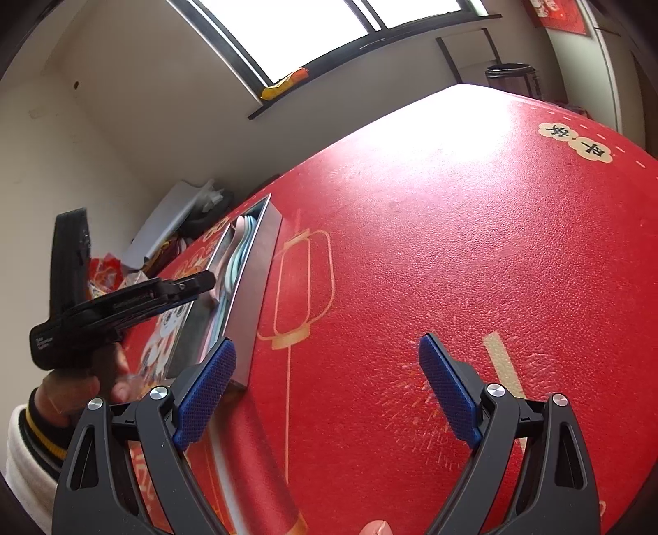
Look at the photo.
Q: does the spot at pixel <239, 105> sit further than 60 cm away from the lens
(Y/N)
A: Y.
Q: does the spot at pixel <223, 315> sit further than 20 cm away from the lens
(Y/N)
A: Y.
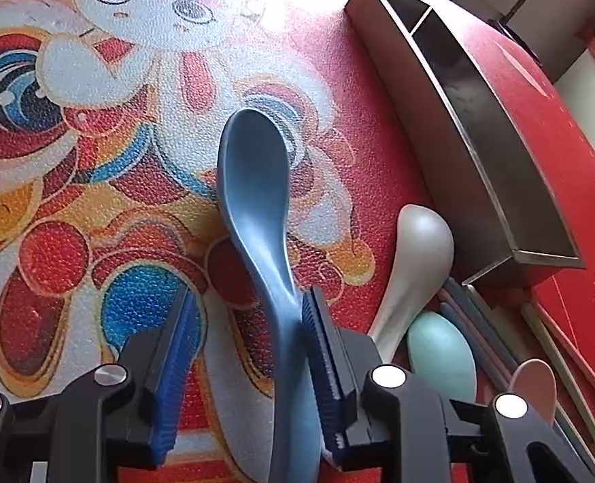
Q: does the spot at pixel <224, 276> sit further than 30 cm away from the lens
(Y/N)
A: N.
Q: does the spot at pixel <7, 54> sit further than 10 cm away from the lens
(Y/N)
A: Y.
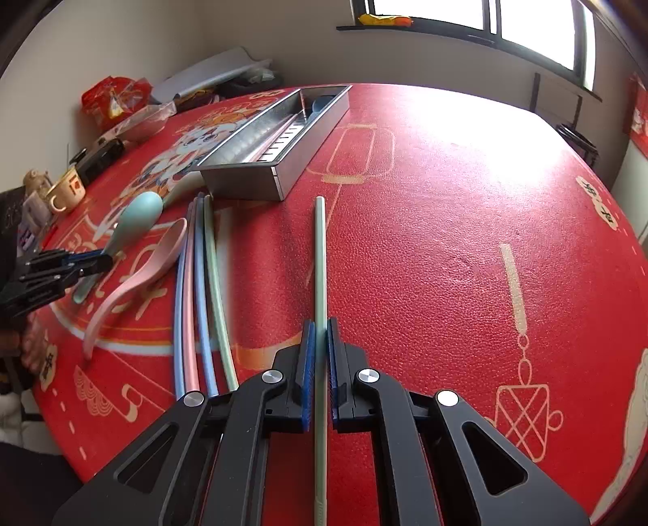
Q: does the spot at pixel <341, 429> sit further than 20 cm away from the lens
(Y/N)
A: N.
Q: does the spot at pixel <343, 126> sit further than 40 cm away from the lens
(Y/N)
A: N.
